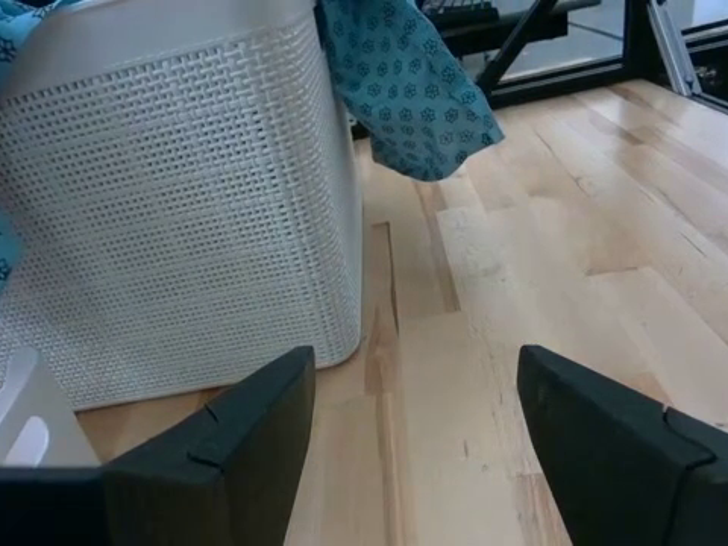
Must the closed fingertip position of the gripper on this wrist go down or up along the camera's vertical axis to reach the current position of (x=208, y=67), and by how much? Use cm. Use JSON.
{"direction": "up", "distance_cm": 11.3}

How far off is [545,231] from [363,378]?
0.659ft

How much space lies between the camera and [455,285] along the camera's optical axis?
14.15 inches

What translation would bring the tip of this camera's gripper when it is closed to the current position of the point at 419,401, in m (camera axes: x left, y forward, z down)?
(-0.019, 0.166, 0.052)

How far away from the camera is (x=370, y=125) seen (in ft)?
1.144

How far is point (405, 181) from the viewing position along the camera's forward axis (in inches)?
21.56

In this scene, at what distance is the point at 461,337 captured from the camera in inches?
12.26

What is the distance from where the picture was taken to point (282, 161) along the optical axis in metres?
0.246

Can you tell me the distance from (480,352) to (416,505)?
10.4 cm

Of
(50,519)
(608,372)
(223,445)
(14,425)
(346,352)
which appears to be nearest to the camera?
(50,519)

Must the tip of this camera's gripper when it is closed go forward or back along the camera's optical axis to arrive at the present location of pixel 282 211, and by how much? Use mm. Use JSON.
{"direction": "forward", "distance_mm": 152}

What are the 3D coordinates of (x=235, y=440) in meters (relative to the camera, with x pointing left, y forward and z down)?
(0.017, 0.064, 0.022)

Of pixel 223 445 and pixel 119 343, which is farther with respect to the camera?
pixel 119 343

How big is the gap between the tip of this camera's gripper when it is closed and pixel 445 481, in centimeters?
14.6

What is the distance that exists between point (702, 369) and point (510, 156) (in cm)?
34.4

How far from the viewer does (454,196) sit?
489 mm

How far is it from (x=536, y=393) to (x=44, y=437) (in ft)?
0.779

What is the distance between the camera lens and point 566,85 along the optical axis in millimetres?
682

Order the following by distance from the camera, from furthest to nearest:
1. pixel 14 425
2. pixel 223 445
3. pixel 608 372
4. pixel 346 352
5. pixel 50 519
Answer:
pixel 346 352
pixel 608 372
pixel 14 425
pixel 223 445
pixel 50 519

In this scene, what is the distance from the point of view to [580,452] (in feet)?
0.258

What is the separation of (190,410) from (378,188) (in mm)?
321

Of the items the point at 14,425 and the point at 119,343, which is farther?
the point at 119,343

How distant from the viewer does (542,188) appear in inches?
18.11

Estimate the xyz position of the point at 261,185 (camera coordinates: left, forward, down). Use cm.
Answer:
(5.2, 25.3, -4.4)

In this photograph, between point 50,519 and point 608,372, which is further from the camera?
point 608,372

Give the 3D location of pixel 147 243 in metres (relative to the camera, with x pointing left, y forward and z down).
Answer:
(0.118, 0.271, -0.016)

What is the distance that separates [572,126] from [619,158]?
118mm
